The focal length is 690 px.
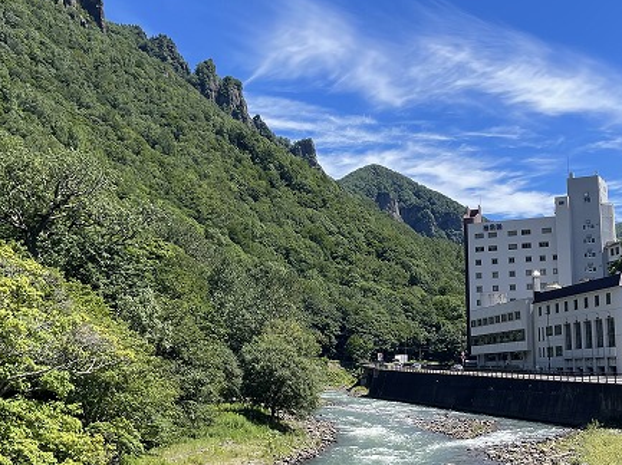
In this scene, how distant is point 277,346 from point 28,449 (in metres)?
34.7

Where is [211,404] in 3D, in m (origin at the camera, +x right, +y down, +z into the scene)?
(-6.72, 11.84, 48.47)

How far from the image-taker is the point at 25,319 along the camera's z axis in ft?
62.6

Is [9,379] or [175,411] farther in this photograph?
[175,411]

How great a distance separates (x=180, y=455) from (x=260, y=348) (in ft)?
43.5

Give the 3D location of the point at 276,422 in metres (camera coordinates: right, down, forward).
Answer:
(-2.47, 14.17, 51.94)

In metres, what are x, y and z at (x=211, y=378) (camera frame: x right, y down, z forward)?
(-6.28, 9.40, 45.29)

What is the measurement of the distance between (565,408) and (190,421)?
32.3 m

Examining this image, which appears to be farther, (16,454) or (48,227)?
(48,227)

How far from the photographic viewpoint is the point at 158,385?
3328 cm

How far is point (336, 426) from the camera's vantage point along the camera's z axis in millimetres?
62108

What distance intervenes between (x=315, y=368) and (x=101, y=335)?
3056 cm

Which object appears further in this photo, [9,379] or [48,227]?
[48,227]

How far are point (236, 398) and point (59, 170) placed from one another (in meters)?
22.3

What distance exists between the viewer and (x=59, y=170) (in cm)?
3956

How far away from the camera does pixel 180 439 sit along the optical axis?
41167 mm

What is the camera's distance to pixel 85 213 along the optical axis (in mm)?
40412

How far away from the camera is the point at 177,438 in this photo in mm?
39842

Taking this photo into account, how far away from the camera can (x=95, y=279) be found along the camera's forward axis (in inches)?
1560

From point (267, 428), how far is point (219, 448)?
9.05 meters

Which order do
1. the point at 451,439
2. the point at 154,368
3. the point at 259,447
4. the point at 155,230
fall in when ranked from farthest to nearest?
the point at 155,230
the point at 451,439
the point at 259,447
the point at 154,368

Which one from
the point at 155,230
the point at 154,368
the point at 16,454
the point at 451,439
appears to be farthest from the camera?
the point at 155,230

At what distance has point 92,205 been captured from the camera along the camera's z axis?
4044 centimetres
